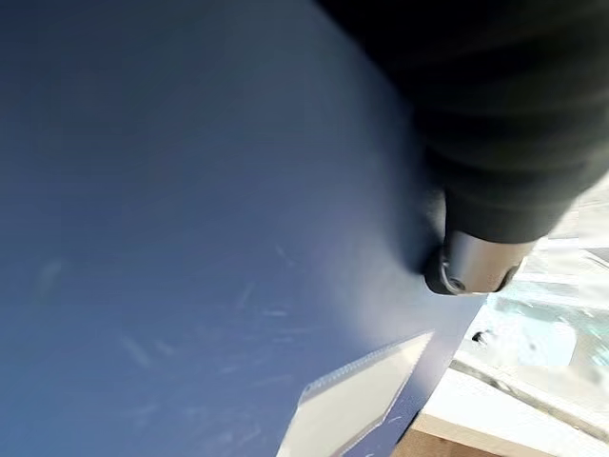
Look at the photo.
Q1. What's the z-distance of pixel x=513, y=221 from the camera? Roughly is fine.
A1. ~7 cm.

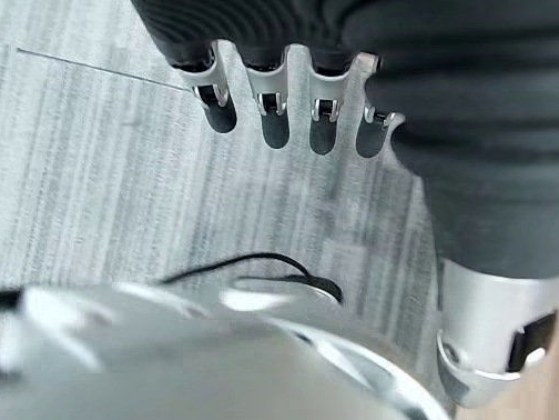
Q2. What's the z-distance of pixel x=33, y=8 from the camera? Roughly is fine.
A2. ~58 cm.

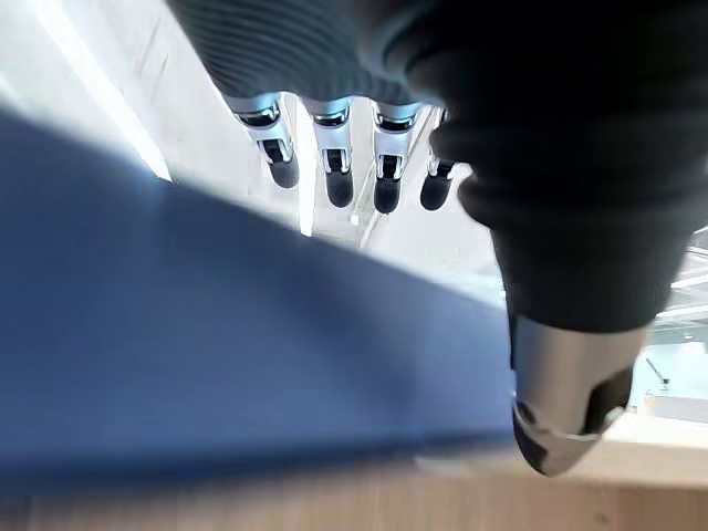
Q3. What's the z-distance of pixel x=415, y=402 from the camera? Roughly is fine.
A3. ~15 cm.

